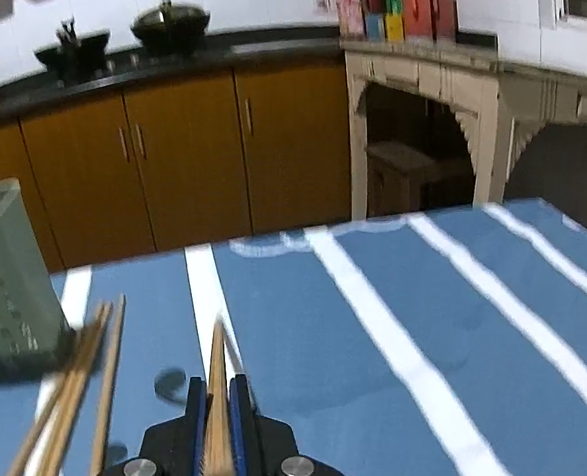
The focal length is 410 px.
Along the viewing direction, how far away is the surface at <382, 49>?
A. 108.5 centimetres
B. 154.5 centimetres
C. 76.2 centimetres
A. 108.5 centimetres
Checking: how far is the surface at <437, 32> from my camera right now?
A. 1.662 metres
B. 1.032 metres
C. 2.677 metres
A. 1.662 metres
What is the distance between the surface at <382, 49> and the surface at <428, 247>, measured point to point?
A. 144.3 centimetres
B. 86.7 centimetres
B. 86.7 centimetres
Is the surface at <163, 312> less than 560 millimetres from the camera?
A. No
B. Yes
B. Yes
